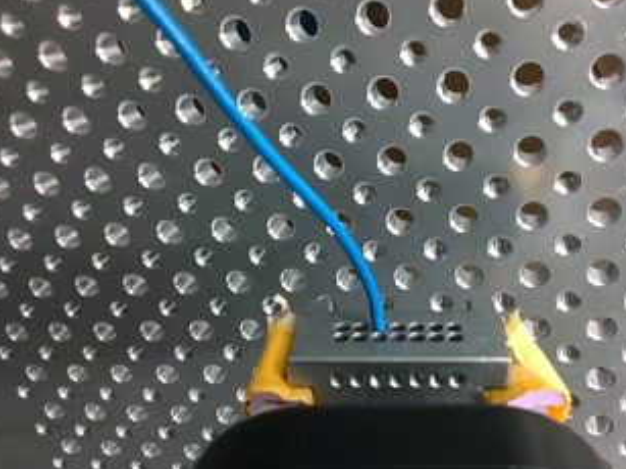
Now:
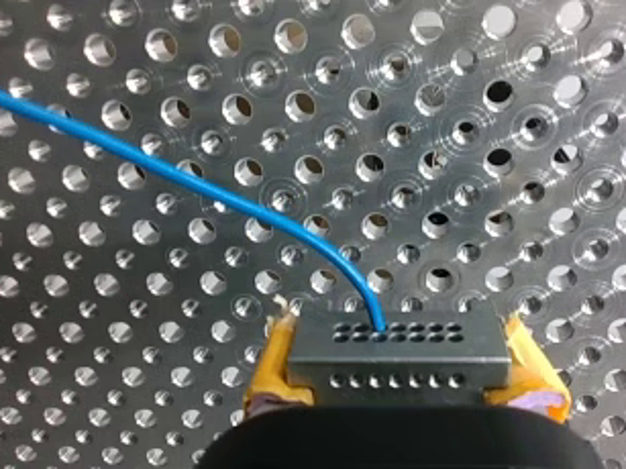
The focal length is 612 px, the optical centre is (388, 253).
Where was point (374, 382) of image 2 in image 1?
moved
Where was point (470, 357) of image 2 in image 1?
moved
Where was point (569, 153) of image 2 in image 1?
out of view
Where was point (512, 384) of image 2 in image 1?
moved
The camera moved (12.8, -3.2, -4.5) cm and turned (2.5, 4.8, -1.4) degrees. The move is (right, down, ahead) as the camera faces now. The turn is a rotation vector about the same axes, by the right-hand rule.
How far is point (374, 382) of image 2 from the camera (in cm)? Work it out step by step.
Same point in image 1: it moved, so can't triangulate
Depth by eye ≈ 11.6 cm
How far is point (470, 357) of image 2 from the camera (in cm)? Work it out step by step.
Same point in image 1: it moved, so can't triangulate
Depth by eye ≈ 11.2 cm
